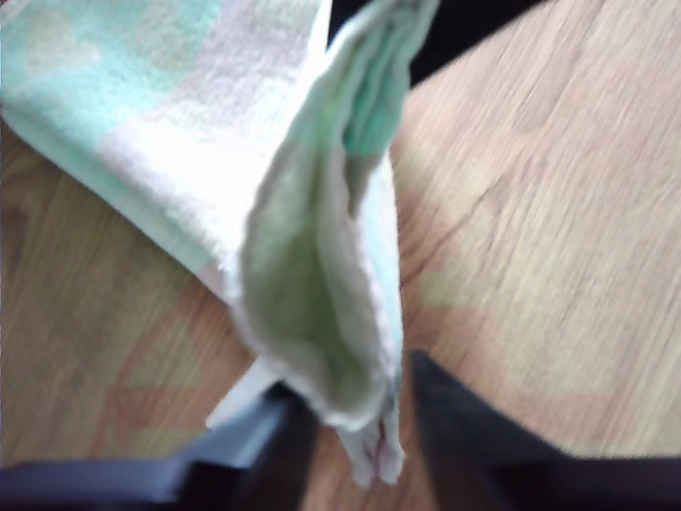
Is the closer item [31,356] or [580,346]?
[580,346]

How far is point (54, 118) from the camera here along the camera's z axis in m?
0.19

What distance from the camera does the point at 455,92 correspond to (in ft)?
0.62

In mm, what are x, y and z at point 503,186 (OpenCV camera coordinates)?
(59, -28, 182)

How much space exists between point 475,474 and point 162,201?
149 millimetres

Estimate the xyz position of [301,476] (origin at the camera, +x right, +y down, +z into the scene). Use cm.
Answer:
(-1.0, 4.8, 10.8)

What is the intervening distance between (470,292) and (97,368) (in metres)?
0.15

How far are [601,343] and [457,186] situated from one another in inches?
2.95

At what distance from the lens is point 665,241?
0.17 m

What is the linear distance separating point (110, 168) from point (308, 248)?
12.7 centimetres

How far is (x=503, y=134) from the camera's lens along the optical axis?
18.5 centimetres

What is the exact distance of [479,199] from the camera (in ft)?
0.60

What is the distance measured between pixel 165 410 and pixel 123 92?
0.13m

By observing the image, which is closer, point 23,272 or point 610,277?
point 610,277

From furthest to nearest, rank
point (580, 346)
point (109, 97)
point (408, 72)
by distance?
point (109, 97) → point (580, 346) → point (408, 72)

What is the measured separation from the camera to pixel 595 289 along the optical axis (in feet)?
0.56

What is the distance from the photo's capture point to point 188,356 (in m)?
0.19

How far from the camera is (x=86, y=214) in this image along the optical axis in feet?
0.67

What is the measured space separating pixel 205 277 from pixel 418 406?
0.10m

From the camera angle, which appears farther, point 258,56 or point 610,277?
point 258,56

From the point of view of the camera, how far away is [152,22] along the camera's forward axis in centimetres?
20.5

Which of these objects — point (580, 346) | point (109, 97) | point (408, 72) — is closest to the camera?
point (408, 72)

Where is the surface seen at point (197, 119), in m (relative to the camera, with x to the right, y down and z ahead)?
(-0.060, -0.057, 0.194)
